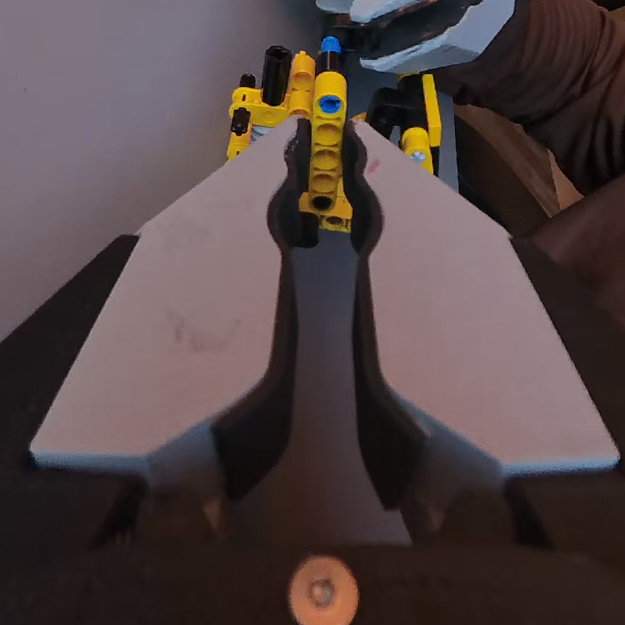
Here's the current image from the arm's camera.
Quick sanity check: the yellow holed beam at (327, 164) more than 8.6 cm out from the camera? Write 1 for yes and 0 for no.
1
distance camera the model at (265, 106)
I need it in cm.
Its depth is about 14.5 cm.
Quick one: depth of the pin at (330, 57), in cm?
Maybe 13.2 cm.
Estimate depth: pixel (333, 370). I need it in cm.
Approximately 20.3 cm.
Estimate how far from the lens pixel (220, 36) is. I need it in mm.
That's 207 mm.
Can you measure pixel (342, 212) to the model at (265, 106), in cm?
Somewhere around 3.3 cm.
